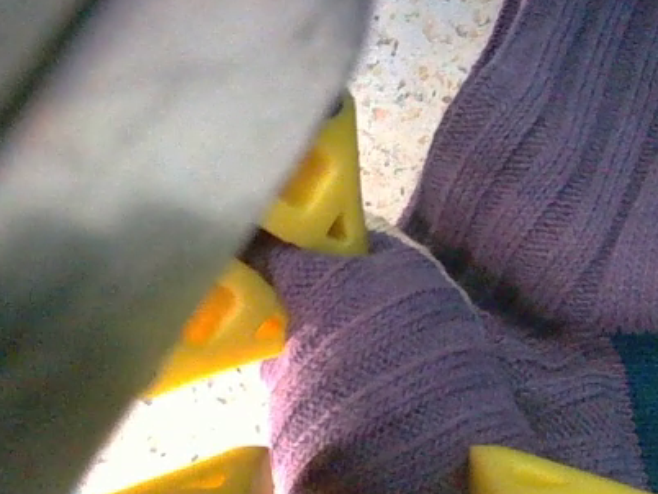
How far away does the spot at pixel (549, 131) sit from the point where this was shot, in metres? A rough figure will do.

approx. 0.12 m

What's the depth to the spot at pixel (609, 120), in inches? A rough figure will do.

approx. 5 in

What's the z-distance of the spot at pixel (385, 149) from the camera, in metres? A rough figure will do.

approx. 0.16 m

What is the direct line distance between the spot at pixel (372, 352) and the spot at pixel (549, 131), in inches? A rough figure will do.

approx. 2 in

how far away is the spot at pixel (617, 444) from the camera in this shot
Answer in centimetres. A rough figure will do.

approx. 10 cm

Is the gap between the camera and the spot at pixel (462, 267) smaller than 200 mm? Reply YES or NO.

YES

